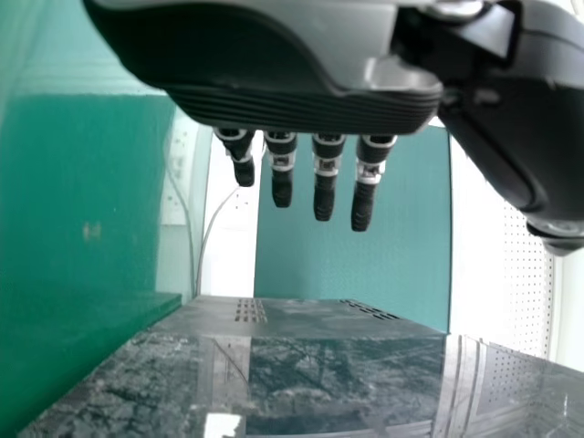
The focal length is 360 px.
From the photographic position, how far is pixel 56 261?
14.0 centimetres

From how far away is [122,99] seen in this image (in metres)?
0.219

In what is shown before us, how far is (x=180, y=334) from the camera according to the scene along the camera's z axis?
219 mm

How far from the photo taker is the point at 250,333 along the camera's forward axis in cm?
23.7

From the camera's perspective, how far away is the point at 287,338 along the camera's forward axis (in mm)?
228
